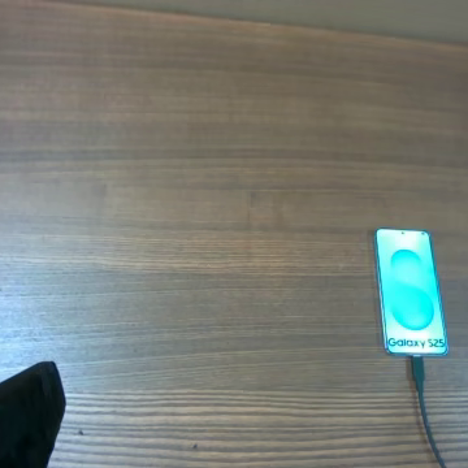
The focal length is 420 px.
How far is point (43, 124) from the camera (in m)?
0.493
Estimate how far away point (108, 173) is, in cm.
48.0
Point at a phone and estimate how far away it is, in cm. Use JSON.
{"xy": [407, 277], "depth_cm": 48.1}
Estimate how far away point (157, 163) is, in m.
0.495
